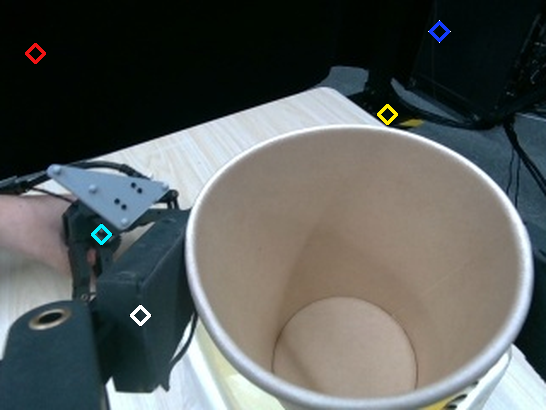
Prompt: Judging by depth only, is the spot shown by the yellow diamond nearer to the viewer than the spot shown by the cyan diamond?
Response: No

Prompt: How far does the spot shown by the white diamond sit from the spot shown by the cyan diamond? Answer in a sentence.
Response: The distance is about 31.9 cm.

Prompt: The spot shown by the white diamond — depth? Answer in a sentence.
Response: I'd estimate 6.4 cm.

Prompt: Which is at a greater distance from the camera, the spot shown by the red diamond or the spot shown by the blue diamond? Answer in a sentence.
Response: That's the spot shown by the blue diamond.

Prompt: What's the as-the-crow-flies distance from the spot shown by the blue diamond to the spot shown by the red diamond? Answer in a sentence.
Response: That's roughly 169.9 cm.

